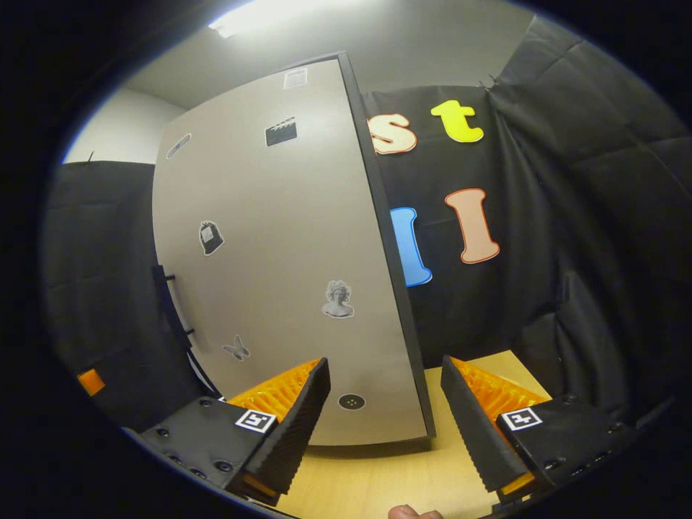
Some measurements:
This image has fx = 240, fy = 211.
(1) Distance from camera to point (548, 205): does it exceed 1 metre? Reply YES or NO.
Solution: NO.
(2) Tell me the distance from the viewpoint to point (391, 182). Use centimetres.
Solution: 73.1 centimetres.
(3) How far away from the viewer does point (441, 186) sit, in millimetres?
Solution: 719 millimetres.
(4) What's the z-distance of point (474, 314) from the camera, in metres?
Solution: 0.733 metres.
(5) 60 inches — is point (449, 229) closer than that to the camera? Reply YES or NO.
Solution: YES.
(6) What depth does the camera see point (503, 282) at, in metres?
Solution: 0.720 metres.
